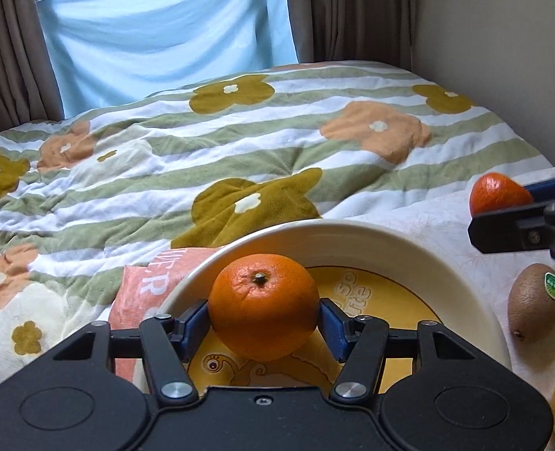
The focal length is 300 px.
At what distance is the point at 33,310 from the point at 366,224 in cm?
54.5

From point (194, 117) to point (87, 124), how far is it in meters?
0.411

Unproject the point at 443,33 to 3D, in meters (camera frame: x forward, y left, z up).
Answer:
(0.883, -0.697, 0.805)

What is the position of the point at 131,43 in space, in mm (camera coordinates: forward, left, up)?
(991, 623, 809)

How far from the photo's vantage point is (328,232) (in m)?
0.184

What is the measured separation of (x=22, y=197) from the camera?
59.5 cm

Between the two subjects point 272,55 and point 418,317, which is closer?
point 418,317

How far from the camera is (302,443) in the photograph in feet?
0.146

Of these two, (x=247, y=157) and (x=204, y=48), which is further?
(x=204, y=48)

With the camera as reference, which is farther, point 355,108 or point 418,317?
point 355,108

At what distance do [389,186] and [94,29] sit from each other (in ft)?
4.299

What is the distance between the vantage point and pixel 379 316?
0.548 ft

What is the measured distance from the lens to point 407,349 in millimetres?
90

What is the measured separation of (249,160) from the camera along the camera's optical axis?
2.028 ft

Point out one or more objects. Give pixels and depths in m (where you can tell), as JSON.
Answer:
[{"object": "brown kiwi", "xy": [536, 301]}, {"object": "cream bowl", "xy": [408, 240], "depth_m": 0.169}, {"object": "big orange", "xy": [263, 305], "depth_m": 0.121}]

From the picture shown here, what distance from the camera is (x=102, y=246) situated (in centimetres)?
49.8

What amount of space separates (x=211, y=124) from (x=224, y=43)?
693 millimetres

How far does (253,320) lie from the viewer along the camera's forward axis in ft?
0.396
